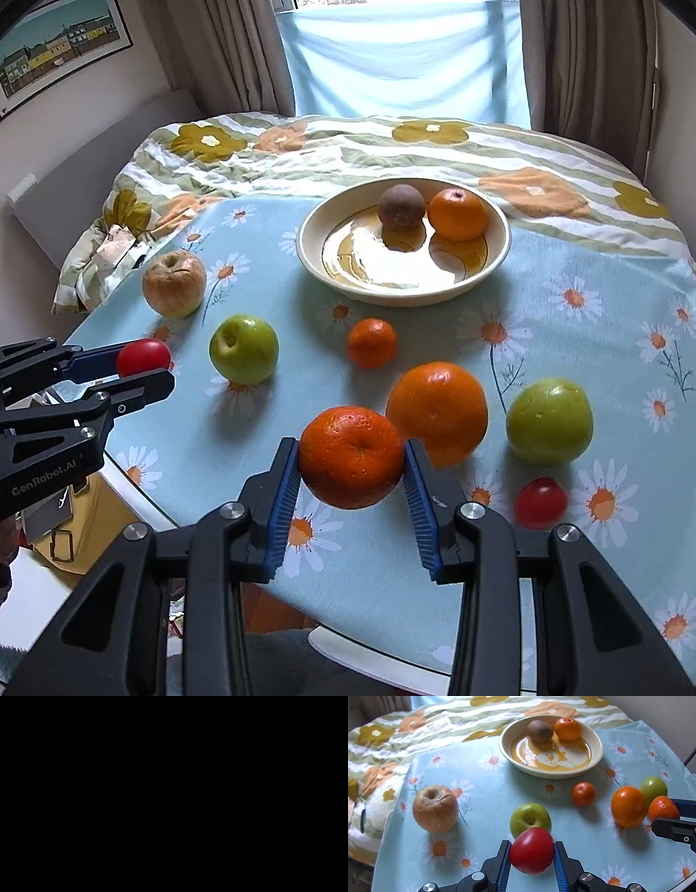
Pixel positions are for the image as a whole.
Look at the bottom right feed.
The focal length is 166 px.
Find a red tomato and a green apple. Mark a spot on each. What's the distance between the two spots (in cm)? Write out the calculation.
Red tomato: pixel (532, 851), depth ≈ 10.2 cm
Green apple: pixel (530, 818), depth ≈ 19.0 cm
Difference in the image plane ≈ 1.2 cm
Depth difference = 19.0 - 10.2 = 8.8 cm
Straight-line distance = sqrt(difference in the image plane^2 + depth difference^2) = sqrt(1.2^2 + 8.8^2) = 8.9 cm
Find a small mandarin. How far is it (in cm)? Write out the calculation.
Position in the image: (584, 794)
Edges: (579, 782), (587, 805)
Span in the image = sqrt((587 - 579)^2 + (805 - 782)^2) = 24 px
Real span ≈ 3.6 cm
Depth = focal length * real span / span in the image = 166 * 3.6 / 24 = 24.9 cm
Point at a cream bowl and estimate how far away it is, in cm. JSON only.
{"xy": [595, 751], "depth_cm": 29.3}
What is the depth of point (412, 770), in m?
0.304
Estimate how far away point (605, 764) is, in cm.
30.4
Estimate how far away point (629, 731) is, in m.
0.388
